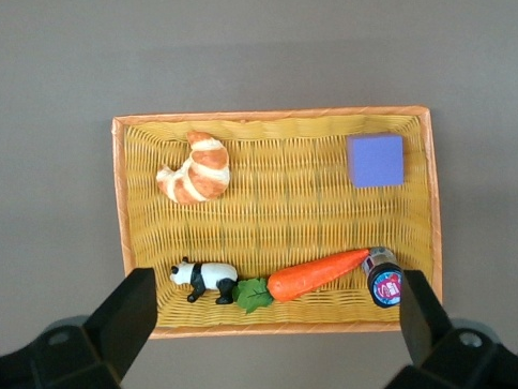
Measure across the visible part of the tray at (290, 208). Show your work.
True span ≈ 39.6 cm
Edges: (120, 228), (439, 216)
Span in pixels = √((439 − 120)² + (228 − 216)²) = 319 px
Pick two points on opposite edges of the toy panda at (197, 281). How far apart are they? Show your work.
True span ≈ 8.6 cm
Edges: (170, 277), (233, 287)
Span in pixels = √((233 − 170)² + (287 − 277)²) = 64 px
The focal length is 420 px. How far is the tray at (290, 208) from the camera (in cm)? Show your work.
Distance from the camera = focal length × true span ÷ span in pixels = 420 × 39.6 ÷ 319 = 52.1 cm
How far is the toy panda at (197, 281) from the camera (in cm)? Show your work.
Distance from the camera = focal length × true span ÷ span in pixels = 420 × 8.6 ÷ 64 = 56.4 cm
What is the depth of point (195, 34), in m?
0.57
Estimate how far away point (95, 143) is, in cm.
57.5
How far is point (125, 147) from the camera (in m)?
0.52
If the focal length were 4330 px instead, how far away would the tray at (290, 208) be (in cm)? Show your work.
Distance from the camera = focal length × true span ÷ span in pixels = 4330 × 39.6 ÷ 319 = 537.5 cm
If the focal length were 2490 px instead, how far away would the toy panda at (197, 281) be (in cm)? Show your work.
Distance from the camera = focal length × true span ÷ span in pixels = 2490 × 8.6 ÷ 64 = 334.6 cm
